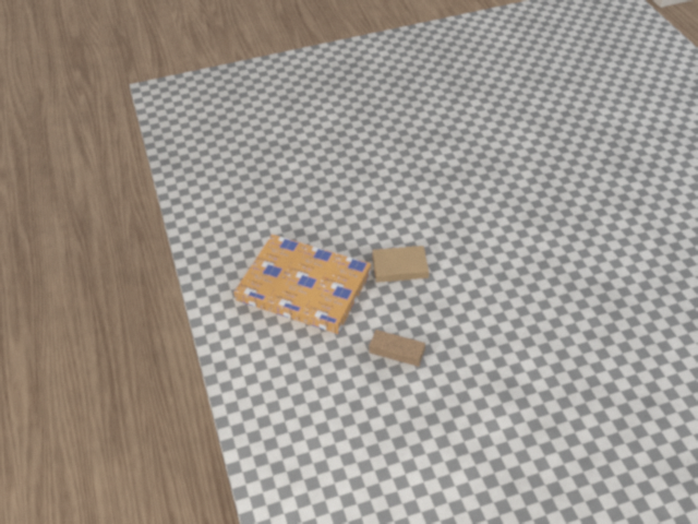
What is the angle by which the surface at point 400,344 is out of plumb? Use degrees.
approx. 90 degrees

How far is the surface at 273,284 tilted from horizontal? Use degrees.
approx. 0 degrees

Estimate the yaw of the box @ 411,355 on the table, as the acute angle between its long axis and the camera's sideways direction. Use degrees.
approx. 20 degrees

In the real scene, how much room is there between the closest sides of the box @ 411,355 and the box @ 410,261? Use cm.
approx. 9.7 cm

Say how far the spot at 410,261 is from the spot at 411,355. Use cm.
approx. 16.8 cm

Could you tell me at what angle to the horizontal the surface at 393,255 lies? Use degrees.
approx. 0 degrees

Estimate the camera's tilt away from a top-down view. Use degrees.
approx. 42 degrees

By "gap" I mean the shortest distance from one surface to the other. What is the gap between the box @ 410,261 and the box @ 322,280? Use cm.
approx. 0.5 cm

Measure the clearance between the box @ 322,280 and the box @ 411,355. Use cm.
approx. 4.9 cm

